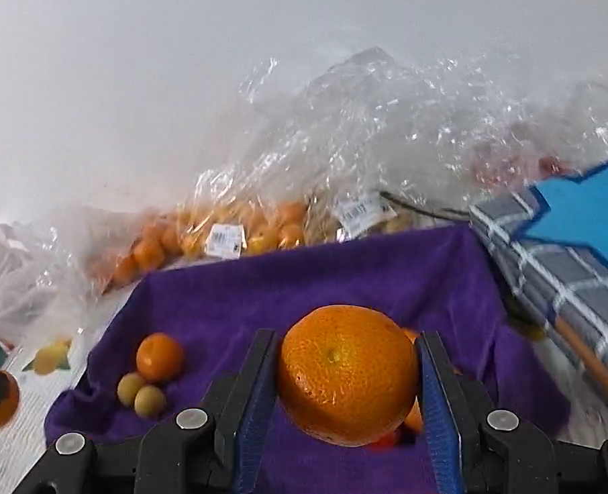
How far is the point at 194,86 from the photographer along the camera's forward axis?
489 mm

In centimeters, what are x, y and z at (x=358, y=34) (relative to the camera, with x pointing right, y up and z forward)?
(5.8, 24.3, 42.6)

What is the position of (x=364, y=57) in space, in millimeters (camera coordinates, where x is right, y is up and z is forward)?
(66, 217, 435)

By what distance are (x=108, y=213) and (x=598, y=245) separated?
50.9 centimetres

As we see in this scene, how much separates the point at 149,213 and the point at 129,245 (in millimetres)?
70

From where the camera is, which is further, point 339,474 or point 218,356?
point 218,356

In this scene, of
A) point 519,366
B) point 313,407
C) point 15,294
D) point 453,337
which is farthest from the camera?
point 15,294

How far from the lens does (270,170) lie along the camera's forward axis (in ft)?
1.586

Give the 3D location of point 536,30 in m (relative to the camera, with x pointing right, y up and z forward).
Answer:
(0.264, 0.252, 0.376)

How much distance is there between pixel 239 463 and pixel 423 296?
0.833 feet

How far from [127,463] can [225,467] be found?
2.1 cm

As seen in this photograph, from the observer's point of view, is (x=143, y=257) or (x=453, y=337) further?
(x=143, y=257)

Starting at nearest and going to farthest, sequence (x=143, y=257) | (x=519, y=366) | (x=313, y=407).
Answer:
(x=313, y=407)
(x=519, y=366)
(x=143, y=257)

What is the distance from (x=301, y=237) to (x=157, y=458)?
0.368 meters

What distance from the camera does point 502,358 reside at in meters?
0.211

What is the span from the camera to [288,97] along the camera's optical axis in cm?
46.9

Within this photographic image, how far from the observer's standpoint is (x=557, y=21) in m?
0.363

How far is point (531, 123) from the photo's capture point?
386 millimetres

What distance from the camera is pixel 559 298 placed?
0.214 m

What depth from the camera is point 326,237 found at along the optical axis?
0.405 meters

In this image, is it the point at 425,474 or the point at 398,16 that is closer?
the point at 425,474

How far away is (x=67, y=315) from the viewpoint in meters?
0.481

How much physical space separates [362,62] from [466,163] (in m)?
0.166
